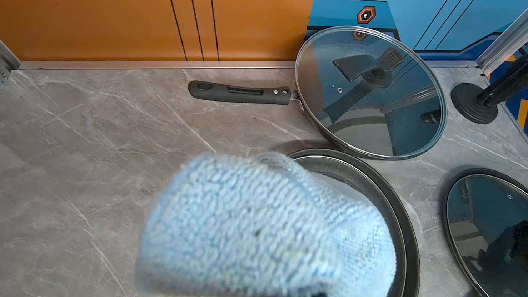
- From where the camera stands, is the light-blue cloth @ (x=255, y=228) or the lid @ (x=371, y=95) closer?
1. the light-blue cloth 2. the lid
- 1. the light-blue cloth
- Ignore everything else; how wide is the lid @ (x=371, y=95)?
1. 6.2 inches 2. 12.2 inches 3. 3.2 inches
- 2. 12.2 inches
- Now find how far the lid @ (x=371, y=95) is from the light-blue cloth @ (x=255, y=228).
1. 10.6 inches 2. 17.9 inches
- 2. 17.9 inches
